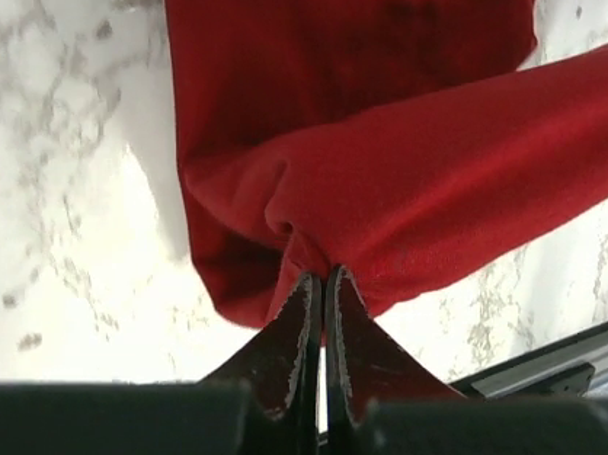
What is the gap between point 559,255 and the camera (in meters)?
0.491

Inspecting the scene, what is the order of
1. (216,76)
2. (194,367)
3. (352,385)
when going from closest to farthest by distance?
1. (352,385)
2. (216,76)
3. (194,367)

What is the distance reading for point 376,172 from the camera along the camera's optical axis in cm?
16.1

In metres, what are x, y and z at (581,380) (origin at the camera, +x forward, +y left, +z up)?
(0.618, -0.306, -0.169)

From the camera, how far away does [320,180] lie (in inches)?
6.25

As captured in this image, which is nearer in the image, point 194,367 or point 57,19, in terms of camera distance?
point 57,19

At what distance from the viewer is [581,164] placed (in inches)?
7.57

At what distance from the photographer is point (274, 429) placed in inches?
1.79

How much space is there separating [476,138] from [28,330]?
22.3cm

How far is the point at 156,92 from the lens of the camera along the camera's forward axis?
25.2 centimetres

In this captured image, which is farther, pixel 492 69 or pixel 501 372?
pixel 501 372

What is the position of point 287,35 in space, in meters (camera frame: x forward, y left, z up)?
(0.260, 0.008, 0.088)

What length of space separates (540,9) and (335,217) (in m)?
0.277

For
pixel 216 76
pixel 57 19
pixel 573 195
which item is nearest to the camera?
pixel 573 195

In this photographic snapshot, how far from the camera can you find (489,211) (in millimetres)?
175

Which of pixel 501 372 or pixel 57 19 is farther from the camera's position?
pixel 501 372

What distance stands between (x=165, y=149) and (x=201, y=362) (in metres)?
0.136

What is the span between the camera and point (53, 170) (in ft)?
0.807

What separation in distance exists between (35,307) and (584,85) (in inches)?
9.93

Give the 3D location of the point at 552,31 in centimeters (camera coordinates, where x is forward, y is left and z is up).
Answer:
(35.9, -16.2, 12.8)

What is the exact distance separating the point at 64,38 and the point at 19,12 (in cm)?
1.8

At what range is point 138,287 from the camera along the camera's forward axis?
0.294 meters

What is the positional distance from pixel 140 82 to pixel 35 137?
48 millimetres
